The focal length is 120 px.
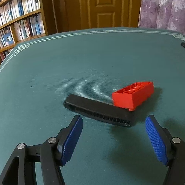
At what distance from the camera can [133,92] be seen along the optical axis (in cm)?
13.2

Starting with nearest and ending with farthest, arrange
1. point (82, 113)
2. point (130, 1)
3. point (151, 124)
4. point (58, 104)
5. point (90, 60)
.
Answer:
point (151, 124)
point (82, 113)
point (58, 104)
point (90, 60)
point (130, 1)

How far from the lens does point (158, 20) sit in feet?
1.624

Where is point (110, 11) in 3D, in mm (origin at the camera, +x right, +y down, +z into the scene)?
(148, -797, 932)

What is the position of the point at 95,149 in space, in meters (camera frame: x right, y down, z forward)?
(0.001, 0.075, 0.140)

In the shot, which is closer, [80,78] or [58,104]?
[58,104]

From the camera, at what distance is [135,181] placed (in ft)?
0.342

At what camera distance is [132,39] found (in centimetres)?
32.8

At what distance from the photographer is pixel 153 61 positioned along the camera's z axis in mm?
242

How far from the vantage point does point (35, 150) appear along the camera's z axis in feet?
0.243

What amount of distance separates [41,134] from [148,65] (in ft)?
0.827

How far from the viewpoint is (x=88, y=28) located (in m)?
1.077

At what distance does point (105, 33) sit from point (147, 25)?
1.669ft

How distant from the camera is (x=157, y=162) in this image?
0.114 metres

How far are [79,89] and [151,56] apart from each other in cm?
19.8

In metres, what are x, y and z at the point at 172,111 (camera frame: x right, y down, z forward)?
(0.129, 0.034, 0.155)

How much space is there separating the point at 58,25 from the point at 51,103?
1150 millimetres

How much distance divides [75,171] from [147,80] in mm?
199

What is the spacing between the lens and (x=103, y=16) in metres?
0.971

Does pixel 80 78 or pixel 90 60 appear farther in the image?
pixel 90 60

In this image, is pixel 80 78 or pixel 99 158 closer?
pixel 99 158

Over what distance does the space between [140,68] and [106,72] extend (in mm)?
76

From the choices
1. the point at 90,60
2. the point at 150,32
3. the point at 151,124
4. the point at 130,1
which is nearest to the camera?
the point at 151,124
